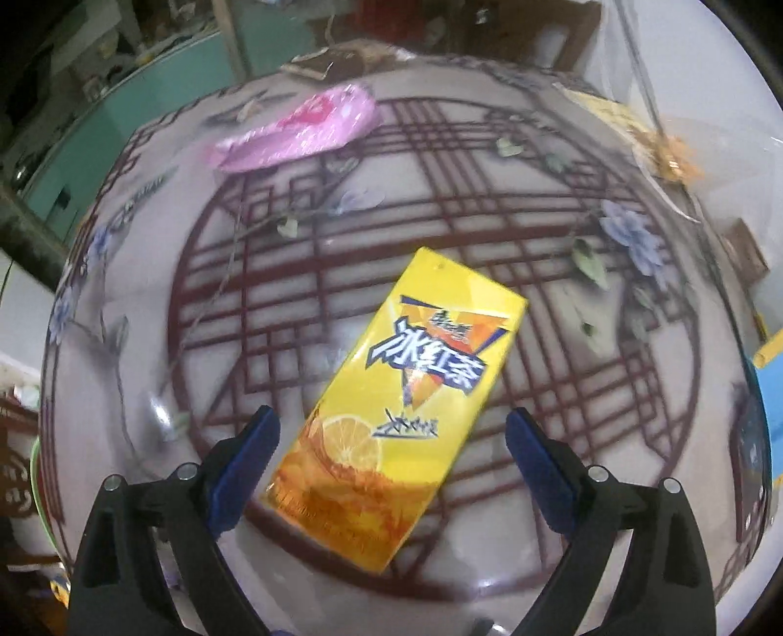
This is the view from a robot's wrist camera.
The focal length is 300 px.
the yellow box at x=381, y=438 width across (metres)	0.055
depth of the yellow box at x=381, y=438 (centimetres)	10.6
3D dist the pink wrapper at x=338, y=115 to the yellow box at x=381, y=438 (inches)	9.4
